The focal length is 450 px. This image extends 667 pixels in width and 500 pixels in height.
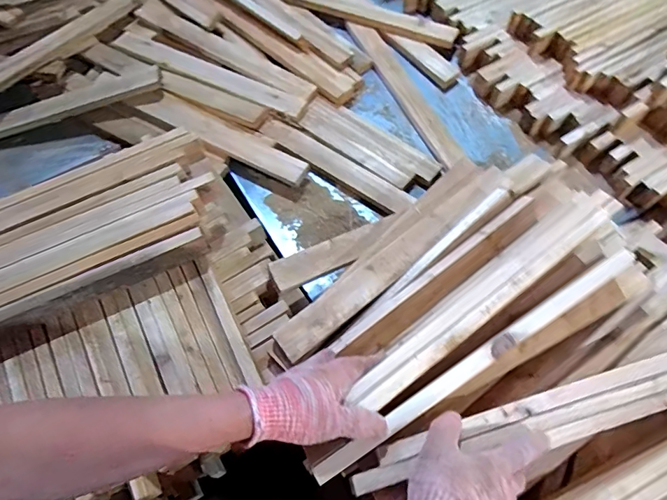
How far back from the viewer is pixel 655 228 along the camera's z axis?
2.283ft

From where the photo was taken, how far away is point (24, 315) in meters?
0.59

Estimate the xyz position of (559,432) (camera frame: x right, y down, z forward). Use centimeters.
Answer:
(25.0, 20.2, 49.3)

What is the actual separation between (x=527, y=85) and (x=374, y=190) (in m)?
0.40

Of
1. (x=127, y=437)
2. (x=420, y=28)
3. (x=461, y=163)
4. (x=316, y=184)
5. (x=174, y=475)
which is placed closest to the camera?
(x=127, y=437)

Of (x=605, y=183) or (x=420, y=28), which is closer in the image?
(x=605, y=183)

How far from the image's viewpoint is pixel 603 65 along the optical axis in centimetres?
85.9

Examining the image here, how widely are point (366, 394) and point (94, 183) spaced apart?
0.50 m

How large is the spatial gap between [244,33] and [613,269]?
2.904ft

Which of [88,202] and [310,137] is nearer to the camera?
[88,202]

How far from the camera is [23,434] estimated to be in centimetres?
33.3

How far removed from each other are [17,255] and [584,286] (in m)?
0.75

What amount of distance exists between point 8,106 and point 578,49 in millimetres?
1188

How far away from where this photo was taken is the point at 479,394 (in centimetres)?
54.6

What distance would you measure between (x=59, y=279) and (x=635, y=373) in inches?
28.81

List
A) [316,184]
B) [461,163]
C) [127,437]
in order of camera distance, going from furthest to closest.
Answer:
[316,184], [461,163], [127,437]

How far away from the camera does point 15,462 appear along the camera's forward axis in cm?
32.8

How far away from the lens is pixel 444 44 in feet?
3.36

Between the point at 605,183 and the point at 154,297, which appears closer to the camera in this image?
the point at 154,297

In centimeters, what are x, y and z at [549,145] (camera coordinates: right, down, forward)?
(43.4, -20.9, 89.3)

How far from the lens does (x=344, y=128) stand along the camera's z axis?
91.9cm

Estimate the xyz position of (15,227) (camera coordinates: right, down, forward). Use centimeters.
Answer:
(-46.1, -3.3, 64.4)

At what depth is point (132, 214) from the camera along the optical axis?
639 millimetres
